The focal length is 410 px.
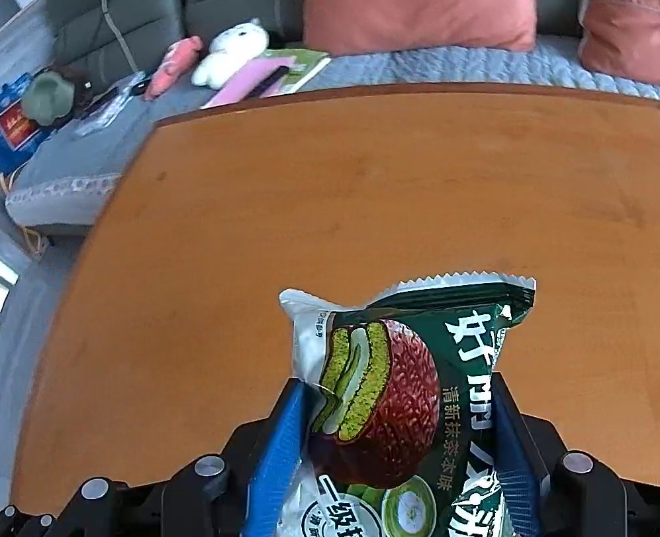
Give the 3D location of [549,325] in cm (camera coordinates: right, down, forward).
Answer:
(11.4, 3.0, 18.9)

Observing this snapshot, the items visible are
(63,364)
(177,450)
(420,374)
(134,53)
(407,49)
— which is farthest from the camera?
(134,53)

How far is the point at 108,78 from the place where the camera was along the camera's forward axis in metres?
1.23

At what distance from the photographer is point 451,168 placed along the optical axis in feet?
0.86

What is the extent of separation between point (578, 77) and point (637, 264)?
65.4 centimetres

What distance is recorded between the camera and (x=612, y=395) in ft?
0.52

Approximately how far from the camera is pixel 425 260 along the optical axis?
0.23m

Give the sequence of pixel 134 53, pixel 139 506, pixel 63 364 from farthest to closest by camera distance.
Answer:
pixel 134 53 > pixel 63 364 > pixel 139 506

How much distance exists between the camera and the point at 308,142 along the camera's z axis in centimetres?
31.8

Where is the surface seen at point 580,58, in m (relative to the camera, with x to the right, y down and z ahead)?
(0.501, -0.452, 0.650)

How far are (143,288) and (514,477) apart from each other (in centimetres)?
28.7

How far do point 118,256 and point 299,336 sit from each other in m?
0.27

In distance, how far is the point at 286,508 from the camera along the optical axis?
10.3 cm

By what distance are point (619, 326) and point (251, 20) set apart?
113.0cm

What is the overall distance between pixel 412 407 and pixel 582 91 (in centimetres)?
31.3

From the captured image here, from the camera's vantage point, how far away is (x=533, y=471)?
0.223 feet

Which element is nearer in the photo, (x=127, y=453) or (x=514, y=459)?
(x=514, y=459)

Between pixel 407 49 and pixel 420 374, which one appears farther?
pixel 407 49

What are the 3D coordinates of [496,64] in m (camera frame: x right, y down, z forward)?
(0.321, -0.421, 0.705)

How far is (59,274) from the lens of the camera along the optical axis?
1.47 metres

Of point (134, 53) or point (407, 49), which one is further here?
point (134, 53)

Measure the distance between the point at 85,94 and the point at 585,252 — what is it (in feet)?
5.52

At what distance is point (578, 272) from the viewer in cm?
19.8
